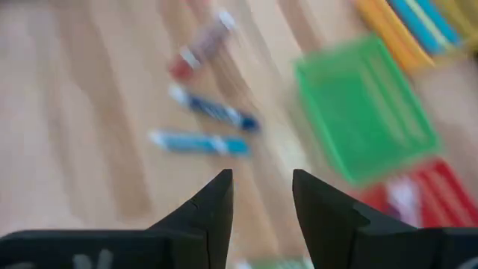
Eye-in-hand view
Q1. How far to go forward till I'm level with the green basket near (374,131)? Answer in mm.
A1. 194 mm

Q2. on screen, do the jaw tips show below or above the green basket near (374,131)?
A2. below

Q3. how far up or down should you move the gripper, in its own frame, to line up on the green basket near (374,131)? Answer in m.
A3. 0.047 m down

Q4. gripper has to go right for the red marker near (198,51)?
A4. no

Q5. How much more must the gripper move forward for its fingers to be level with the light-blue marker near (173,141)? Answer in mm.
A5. 189 mm

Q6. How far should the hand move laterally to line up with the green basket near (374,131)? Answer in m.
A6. 0.161 m right

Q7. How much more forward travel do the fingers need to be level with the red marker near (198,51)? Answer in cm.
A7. 26.2 cm

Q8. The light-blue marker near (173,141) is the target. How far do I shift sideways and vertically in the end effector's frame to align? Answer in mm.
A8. 94 mm left; 59 mm down

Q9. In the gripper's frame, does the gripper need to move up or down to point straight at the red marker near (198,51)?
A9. up

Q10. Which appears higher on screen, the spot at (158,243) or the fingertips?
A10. the fingertips

